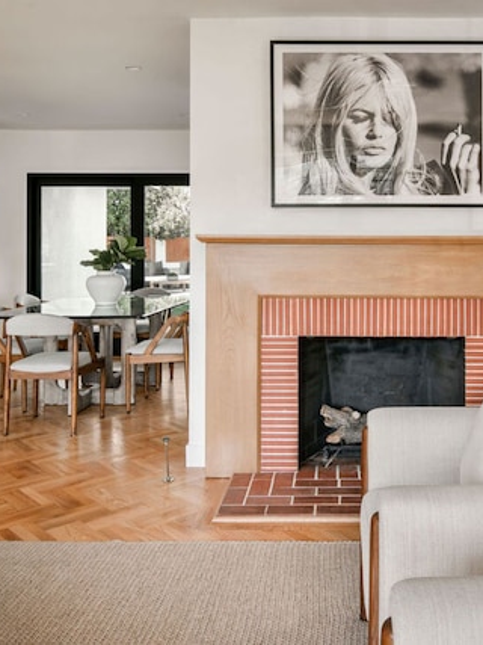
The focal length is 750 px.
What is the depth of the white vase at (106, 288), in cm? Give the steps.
Opposite edges: (85, 285), (126, 285)
Physical size ≈ 32.2 cm
Apparent size = 126 - 85 = 41 px
Distance from the camera = focal length · physical size / apparent size = 750 · 32.2 / 41 = 589.0 cm
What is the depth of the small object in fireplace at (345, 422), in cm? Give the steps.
Opposite edges: (321, 417), (366, 417)
Physical size ≈ 25.1 cm
Apparent size = 366 - 321 = 45 px
Distance from the camera = focal length · physical size / apparent size = 750 · 25.1 / 45 = 418.3 cm
